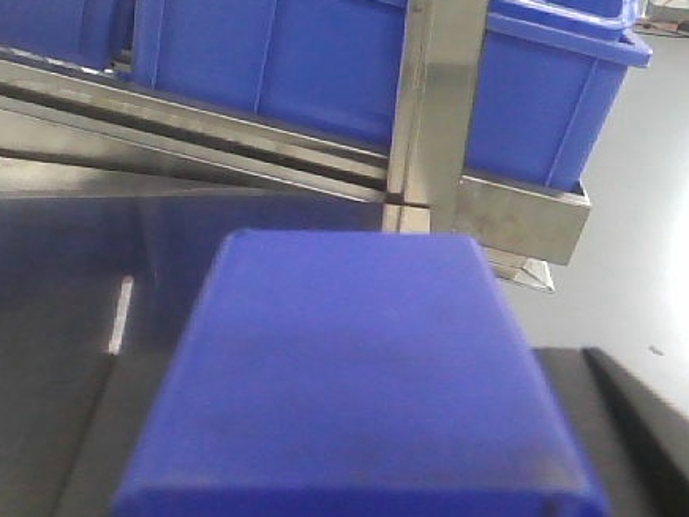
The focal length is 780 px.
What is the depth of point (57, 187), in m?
0.65
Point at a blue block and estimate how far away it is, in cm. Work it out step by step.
Position in the image: (357, 433)
Opposite edges: (150, 414), (560, 414)
Span in the image = 560 - 150 = 410 px
Real span ≈ 3.9 cm
Depth = focal length × real span / span in the image = 780 × 3.9 / 410 = 7.4 cm
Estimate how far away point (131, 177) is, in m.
0.68
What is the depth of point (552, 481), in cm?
6.6
